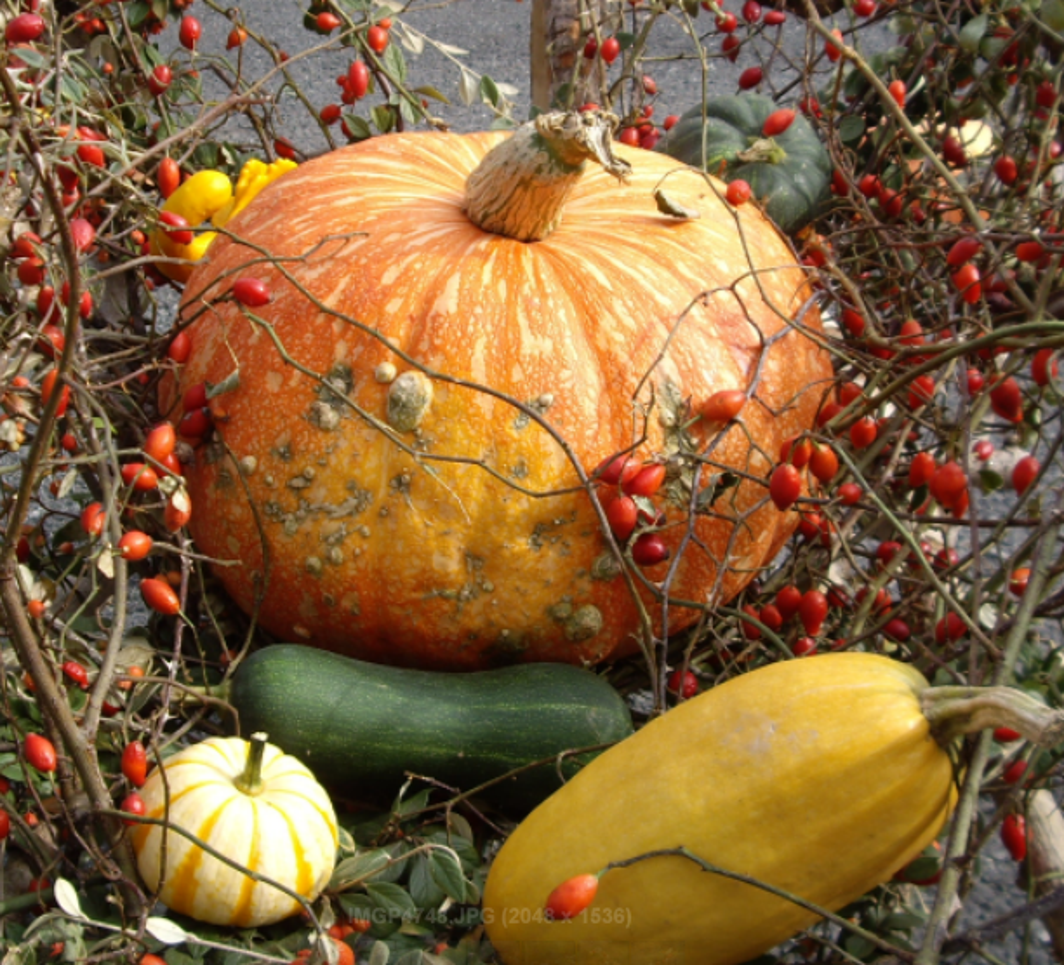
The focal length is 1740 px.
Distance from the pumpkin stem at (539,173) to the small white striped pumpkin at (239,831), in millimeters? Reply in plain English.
The direct distance between the small white striped pumpkin at (239,831) and the pumpkin stem at (539,173) works out to 349 mm.
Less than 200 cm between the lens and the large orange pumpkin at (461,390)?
yep
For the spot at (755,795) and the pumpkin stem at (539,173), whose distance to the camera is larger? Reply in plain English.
Between the spot at (755,795) and the pumpkin stem at (539,173), the more distant from the lens is the pumpkin stem at (539,173).
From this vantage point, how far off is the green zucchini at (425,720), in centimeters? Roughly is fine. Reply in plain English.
The range from the camera to the green zucchini at (425,720) is 83 cm.
